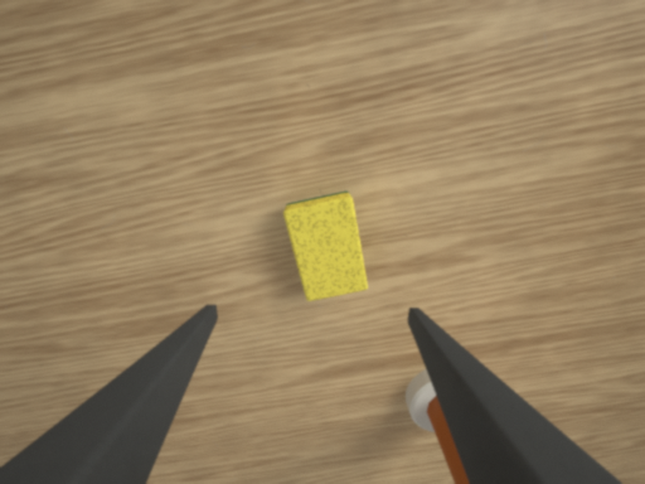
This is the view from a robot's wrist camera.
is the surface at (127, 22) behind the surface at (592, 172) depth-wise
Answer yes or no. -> No.
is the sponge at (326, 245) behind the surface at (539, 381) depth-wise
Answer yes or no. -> No.
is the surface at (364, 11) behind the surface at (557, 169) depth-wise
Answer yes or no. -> No.
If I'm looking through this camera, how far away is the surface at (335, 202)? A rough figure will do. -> The camera sees the surface at (335, 202) at a depth of 228 millimeters.
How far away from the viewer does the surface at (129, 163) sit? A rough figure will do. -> The distance from the camera to the surface at (129, 163) comes out to 236 millimeters.
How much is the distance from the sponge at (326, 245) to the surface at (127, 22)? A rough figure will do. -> From the sponge at (326, 245) to the surface at (127, 22) it is 212 millimeters.
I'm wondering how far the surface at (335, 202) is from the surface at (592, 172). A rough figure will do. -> The 3D distance between the surface at (592, 172) and the surface at (335, 202) comes to 229 millimeters.
